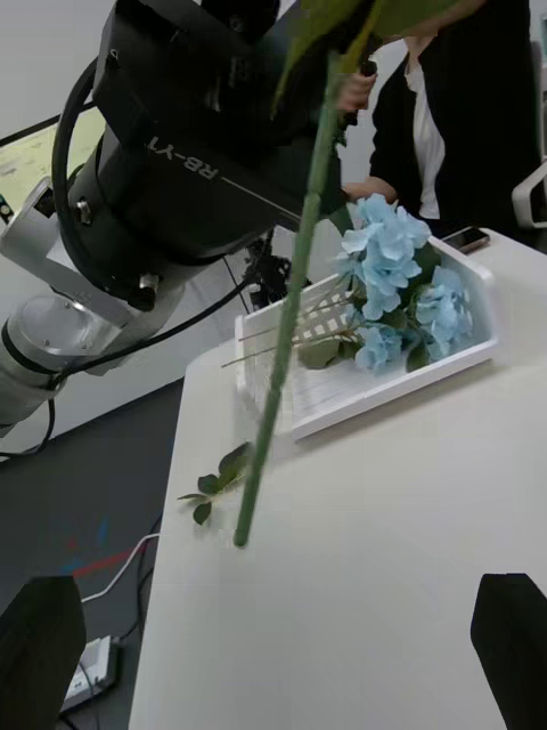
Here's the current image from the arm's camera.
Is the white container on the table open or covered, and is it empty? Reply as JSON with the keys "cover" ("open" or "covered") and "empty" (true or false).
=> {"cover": "open", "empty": false}
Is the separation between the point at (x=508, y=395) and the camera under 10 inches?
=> no
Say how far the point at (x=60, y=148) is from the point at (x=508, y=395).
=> 21.7 inches
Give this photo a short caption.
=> Robot arm over a flower-arranging table
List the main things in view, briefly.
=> Robot arm, green stem, blue flowers, white tray, leaf sprig, table, person, phone
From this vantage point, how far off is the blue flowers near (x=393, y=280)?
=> 24.8 inches
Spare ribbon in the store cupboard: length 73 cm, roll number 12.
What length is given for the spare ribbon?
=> 73 cm
